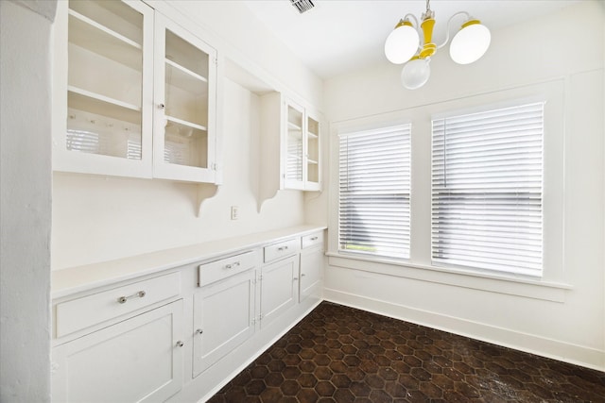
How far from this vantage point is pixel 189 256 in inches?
60.2

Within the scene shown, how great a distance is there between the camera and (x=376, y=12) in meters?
2.13

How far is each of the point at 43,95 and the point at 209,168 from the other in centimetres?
135

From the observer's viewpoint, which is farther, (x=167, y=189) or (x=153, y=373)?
(x=167, y=189)

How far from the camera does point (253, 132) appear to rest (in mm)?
2527

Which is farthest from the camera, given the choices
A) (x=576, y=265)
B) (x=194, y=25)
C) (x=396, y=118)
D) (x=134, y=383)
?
(x=396, y=118)

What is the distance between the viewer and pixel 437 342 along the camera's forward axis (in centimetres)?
230

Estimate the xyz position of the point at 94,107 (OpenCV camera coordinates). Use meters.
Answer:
(-1.05, -0.48, 1.23)

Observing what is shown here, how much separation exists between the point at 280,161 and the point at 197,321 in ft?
5.08

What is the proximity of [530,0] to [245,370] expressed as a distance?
3764 mm

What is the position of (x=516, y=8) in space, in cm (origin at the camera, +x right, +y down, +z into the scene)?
(182, -164, 206)

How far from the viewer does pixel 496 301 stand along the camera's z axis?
2291 mm

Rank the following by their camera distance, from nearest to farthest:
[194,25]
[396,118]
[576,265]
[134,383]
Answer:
[134,383] → [194,25] → [576,265] → [396,118]

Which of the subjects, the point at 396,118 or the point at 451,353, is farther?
the point at 396,118

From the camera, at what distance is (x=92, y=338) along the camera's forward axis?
3.67 feet

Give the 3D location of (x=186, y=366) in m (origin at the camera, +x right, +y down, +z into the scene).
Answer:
(-0.72, 1.03, 1.52)

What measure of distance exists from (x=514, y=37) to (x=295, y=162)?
2.35 meters

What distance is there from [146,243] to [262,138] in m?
1.48

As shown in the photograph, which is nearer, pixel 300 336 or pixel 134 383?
pixel 134 383

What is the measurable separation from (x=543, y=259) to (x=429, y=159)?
50.9 inches

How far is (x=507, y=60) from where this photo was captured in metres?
2.26

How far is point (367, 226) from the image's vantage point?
2.98 metres

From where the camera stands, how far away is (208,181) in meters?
1.74
